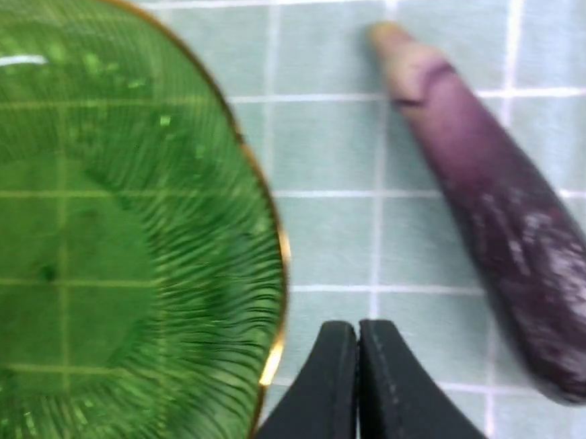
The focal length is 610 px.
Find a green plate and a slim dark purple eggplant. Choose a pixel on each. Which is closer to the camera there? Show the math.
Green plate: pixel (90, 253), depth ≈ 26.7 cm
Slim dark purple eggplant: pixel (556, 303), depth ≈ 20.4 cm
Compare the depths: 20.4 < 26.7
Closer: slim dark purple eggplant
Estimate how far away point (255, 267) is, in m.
0.243
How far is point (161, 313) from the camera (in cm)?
26.4
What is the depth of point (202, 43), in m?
0.251
